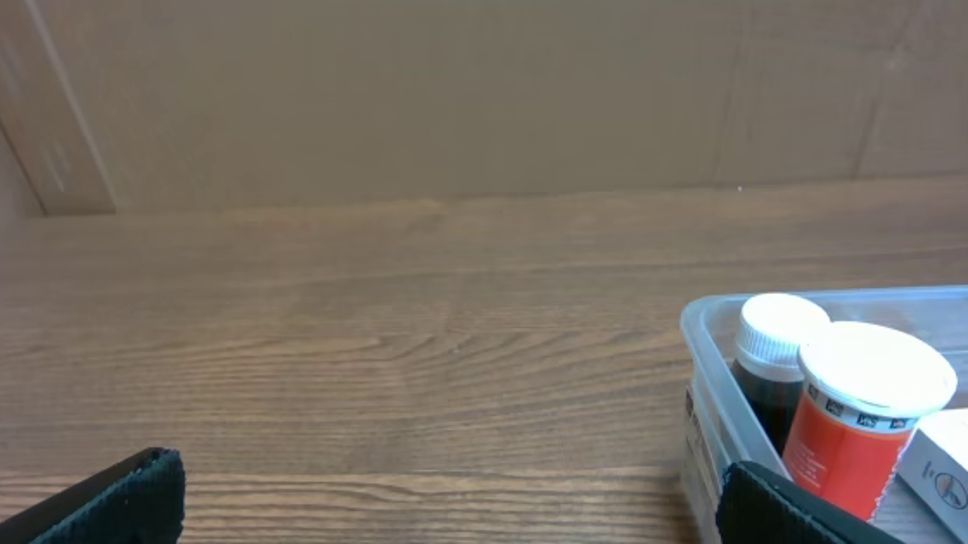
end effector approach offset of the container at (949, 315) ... 0.141m
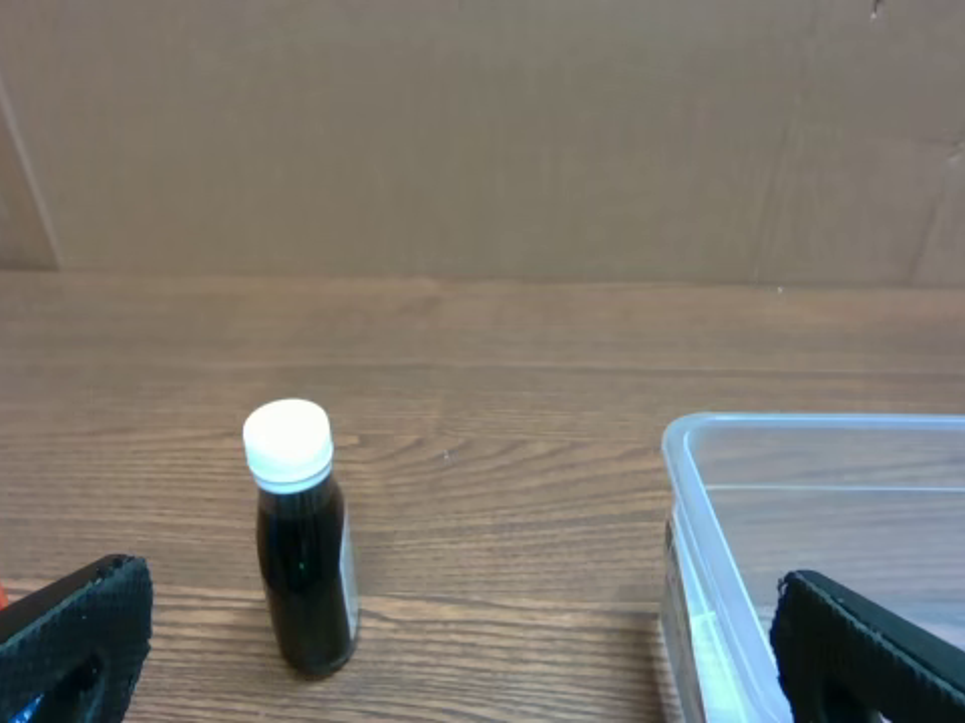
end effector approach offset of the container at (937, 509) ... 0.143m
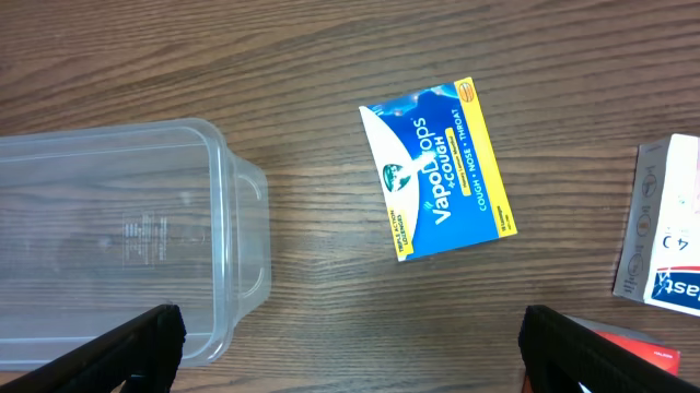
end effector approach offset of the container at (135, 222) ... 0.192m
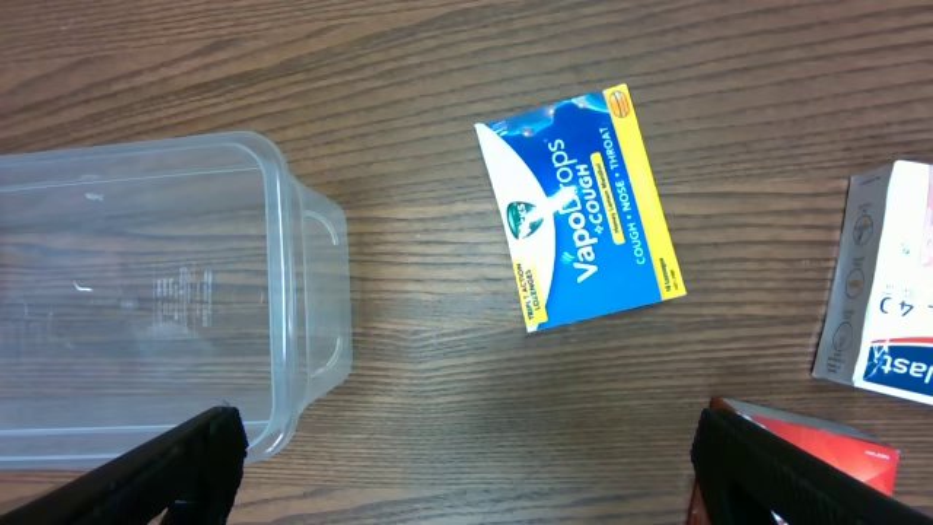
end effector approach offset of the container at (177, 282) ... 0.194m
